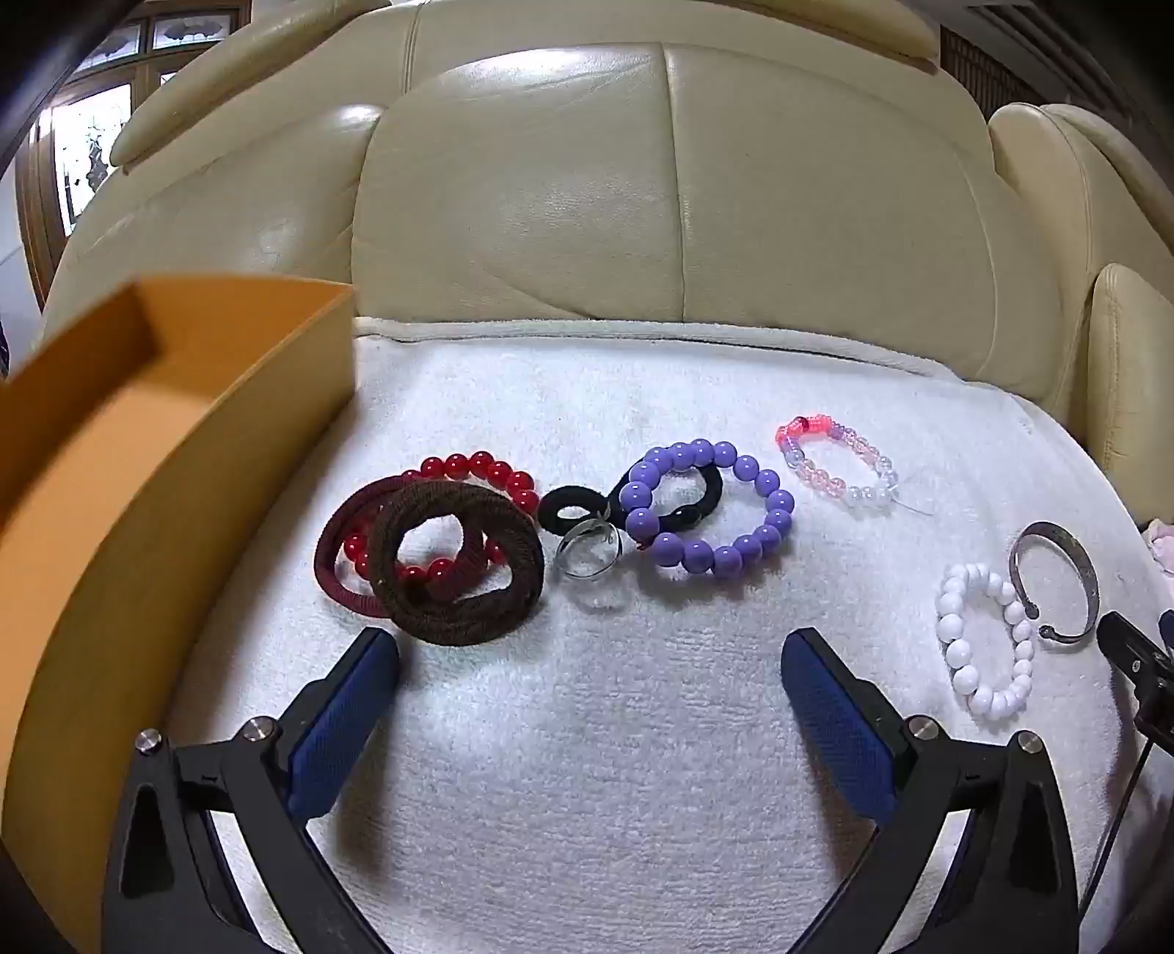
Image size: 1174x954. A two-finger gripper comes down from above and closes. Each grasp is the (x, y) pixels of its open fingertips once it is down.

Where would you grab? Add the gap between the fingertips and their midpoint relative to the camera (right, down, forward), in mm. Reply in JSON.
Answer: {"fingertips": [[351, 570], [601, 586]], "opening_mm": 74, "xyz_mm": [-33, 21, 120]}

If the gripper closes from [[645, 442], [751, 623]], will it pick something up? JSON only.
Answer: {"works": true}

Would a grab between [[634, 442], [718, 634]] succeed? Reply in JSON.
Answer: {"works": true}

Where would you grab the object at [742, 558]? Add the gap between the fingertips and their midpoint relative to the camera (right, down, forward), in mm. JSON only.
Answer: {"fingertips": [[667, 439], [685, 617]], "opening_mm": 77, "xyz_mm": [28, 3, 142]}

